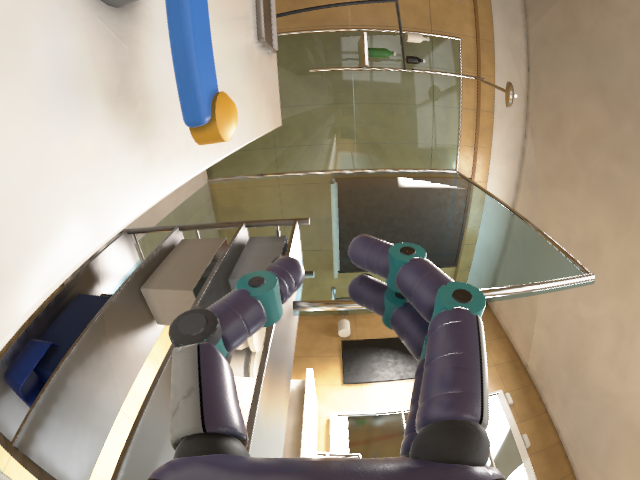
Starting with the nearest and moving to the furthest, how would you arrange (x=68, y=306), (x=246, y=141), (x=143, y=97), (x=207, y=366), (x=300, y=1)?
(x=207, y=366) < (x=143, y=97) < (x=246, y=141) < (x=68, y=306) < (x=300, y=1)

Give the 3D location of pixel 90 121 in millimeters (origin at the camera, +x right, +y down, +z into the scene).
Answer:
(-142, -73, 122)

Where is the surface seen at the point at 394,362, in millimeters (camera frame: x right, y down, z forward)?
(625, 1027, 2152)

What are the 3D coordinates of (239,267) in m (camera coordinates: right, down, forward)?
(-0.229, 0.078, 0.776)

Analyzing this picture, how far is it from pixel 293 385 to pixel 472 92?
2430mm

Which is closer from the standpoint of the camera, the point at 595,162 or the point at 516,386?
the point at 595,162

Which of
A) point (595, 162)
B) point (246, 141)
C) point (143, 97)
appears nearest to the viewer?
point (143, 97)

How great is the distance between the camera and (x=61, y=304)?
579 millimetres

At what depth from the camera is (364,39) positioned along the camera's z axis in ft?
4.602

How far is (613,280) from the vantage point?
1.009m

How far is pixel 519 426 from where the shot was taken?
1.398 meters

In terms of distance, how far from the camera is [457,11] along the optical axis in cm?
143.9

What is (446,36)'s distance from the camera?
1.461 meters

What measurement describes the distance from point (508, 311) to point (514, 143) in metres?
1.563

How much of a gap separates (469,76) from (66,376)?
2486 mm

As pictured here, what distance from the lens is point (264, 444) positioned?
0.346 m

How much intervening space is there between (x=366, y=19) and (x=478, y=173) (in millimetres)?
1499

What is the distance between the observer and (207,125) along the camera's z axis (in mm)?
159

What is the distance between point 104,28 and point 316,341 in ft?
8.468

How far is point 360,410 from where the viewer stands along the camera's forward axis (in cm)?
179.7

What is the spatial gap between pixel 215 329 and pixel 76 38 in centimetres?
18.6

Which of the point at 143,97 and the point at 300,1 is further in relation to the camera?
the point at 300,1

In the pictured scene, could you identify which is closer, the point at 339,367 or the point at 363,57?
the point at 363,57
